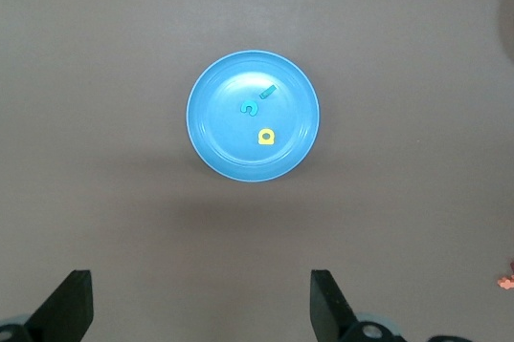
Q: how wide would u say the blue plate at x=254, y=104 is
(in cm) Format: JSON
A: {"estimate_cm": 20}
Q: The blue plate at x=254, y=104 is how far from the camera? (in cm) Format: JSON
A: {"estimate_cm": 57}
